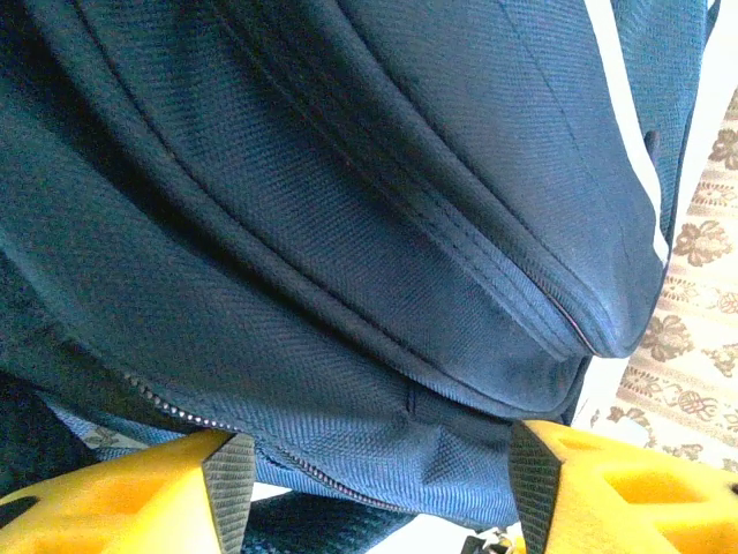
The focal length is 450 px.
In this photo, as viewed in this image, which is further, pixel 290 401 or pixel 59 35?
pixel 290 401

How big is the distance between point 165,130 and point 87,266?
0.023 meters

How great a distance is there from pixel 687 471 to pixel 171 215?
0.295 feet

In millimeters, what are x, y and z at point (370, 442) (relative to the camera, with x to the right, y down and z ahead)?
(0, 35, 94)

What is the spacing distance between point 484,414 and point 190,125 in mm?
104

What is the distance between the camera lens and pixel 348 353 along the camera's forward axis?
9.3 cm

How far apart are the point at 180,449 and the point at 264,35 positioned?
7.0 cm

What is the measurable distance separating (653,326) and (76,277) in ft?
2.370

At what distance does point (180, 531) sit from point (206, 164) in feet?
0.178

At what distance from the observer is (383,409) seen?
3.85 inches

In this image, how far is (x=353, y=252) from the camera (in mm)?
91

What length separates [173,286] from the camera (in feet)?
0.231

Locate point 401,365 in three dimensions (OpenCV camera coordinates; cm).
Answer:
(0.7, 2.0, 10.1)

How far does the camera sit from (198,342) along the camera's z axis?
2.85 inches

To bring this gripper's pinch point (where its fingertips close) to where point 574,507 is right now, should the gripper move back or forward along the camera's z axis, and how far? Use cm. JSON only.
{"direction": "back", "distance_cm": 2.9}

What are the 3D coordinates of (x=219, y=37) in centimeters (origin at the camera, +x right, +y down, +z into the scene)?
(-2.4, -3.7, 6.9)

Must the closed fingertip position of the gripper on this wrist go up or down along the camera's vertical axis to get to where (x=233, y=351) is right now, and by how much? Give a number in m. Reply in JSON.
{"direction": "up", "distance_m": 0.022}

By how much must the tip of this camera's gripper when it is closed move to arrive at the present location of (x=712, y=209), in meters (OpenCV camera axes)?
(0.470, -0.129, 0.525)

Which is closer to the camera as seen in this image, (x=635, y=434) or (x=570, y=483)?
(x=570, y=483)

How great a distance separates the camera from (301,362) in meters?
0.084

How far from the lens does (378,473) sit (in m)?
0.097

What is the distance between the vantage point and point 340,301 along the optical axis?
91 mm

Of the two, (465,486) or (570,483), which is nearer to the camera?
(570,483)

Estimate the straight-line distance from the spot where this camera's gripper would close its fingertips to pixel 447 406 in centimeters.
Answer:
2.9

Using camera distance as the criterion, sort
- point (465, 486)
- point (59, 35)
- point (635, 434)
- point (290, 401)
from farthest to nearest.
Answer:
point (635, 434)
point (465, 486)
point (290, 401)
point (59, 35)

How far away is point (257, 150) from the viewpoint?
0.076m

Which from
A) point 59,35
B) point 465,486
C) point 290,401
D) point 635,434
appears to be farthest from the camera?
point 635,434
